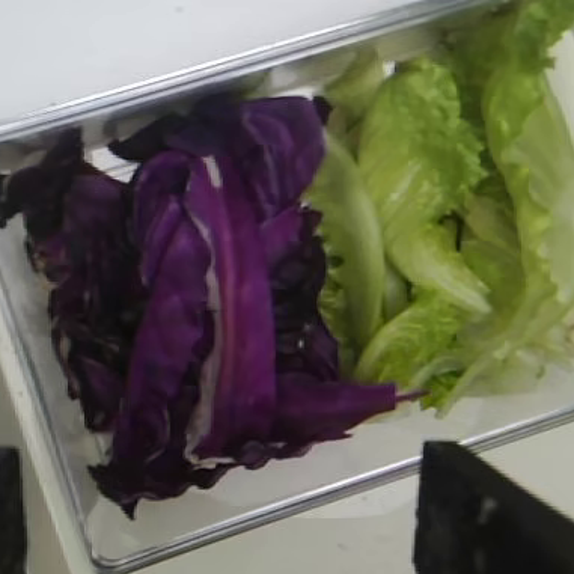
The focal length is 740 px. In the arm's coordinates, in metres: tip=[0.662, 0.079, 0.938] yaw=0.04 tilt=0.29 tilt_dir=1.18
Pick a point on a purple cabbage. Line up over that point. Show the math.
Purple cabbage: at (202, 302)
Spot straight below the gripper: (171, 378)
Error right in the picture ≈ 0.010 m
Error up in the picture ≈ 0.024 m
Picture right, in the arm's axes = (cos(yaw), sin(yaw)) = (cos(0.04), sin(0.04)) = (0.999, 0.040)
Picture up, in the arm's axes = (-sin(yaw), cos(yaw)) = (-0.040, 0.999)
Move = error right * picture right + error up * picture up = 0.010 * (0.999, 0.040) + 0.024 * (-0.040, 0.999) = (0.009, 0.024) m
Target = tip + move = (0.662, 0.079) + (0.009, 0.024) = (0.671, 0.103) m
Length of the move = sqrt(0.009^2 + 0.024^2) = 0.026 m
Lined up already (within 0.02 m)? 0.026 >= 0.02, so no
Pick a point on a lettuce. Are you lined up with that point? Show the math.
Lettuce: at (457, 226)
Spot straight below the gripper: (171, 378)
Error right in the picture ≈ 0.094 m
Error up in the picture ≈ 0.047 m
Picture right, in the arm's axes = (cos(yaw), sin(yaw)) = (cos(0.04), sin(0.04)) = (0.999, 0.040)
Picture up, in the arm's axes = (-sin(yaw), cos(yaw)) = (-0.040, 0.999)
Move = error right * picture right + error up * picture up = 0.094 * (0.999, 0.040) + 0.047 * (-0.040, 0.999) = (0.092, 0.051) m
Target = tip + move = (0.662, 0.079) + (0.092, 0.051) = (0.754, 0.130) m
Length of the move = sqrt(0.092^2 + 0.051^2) = 0.105 m
Lined up (within 0.02 m)? 0.105 >= 0.02, so no
